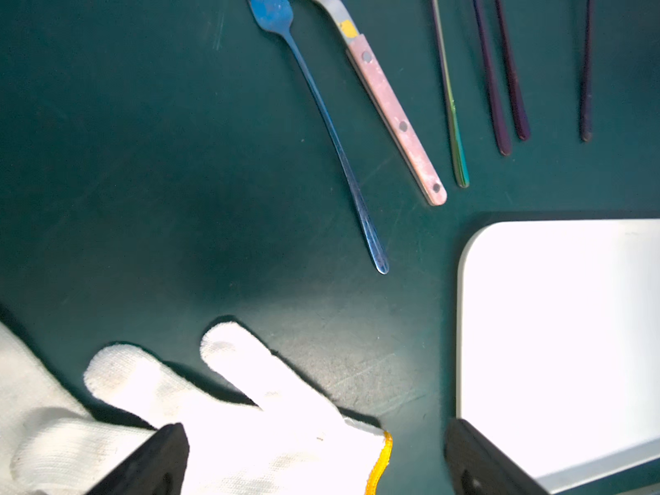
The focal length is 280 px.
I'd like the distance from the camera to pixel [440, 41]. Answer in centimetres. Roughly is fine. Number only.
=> 21
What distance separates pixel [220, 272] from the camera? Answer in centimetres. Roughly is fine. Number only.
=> 17
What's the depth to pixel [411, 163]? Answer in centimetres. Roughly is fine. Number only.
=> 20
